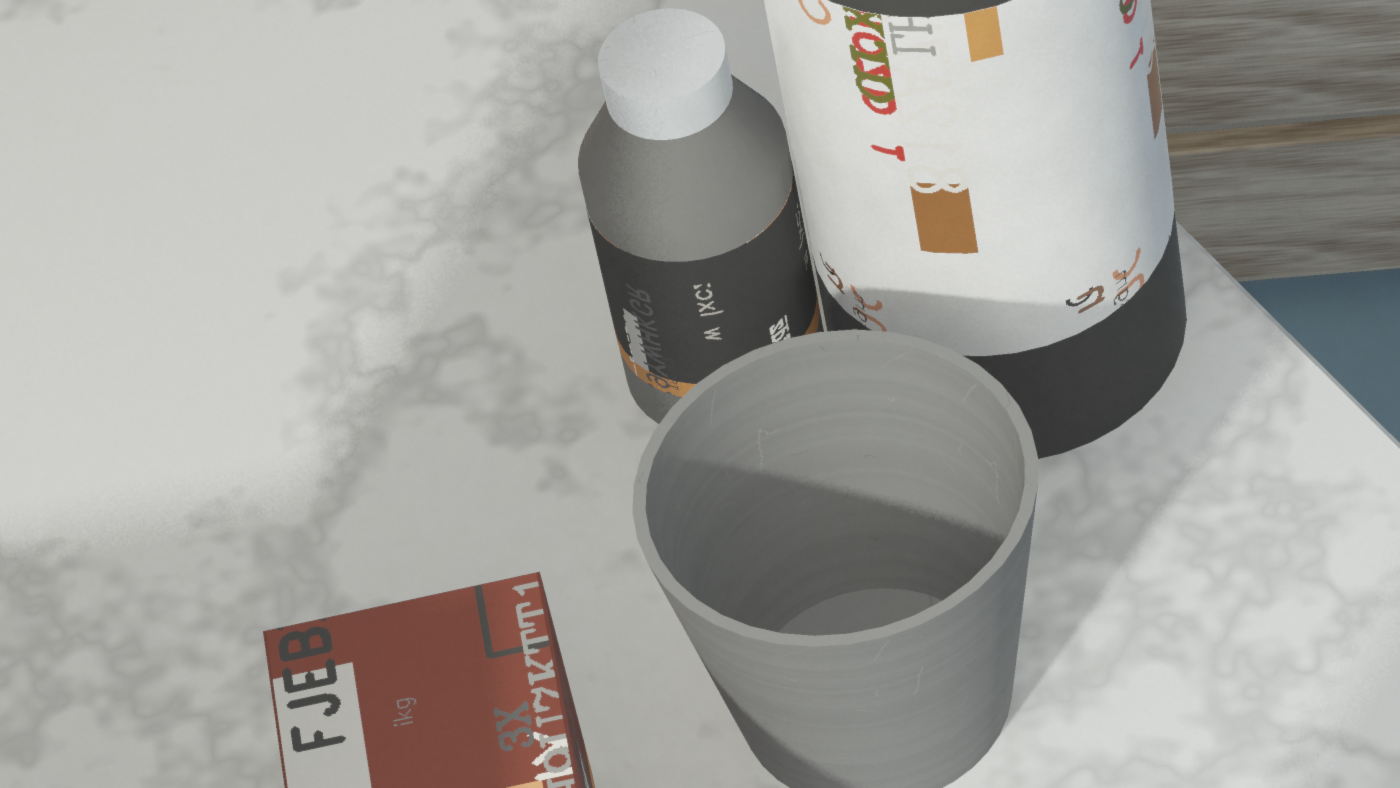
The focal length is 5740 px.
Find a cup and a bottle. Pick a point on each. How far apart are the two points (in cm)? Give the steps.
Cup: pixel (847, 541), depth ≈ 135.0 cm
Bottle: pixel (691, 209), depth ≈ 134.3 cm
Gap in the image plane ≈ 8.6 cm
Depth gap = 135.0 − 134.3 = 0.7 cm
Distance = √(gap in the image plane² + depth gap²) = √(8.6² + 0.7²) = 8.6 cm
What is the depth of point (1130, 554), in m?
1.361
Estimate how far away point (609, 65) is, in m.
1.336
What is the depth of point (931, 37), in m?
1.273
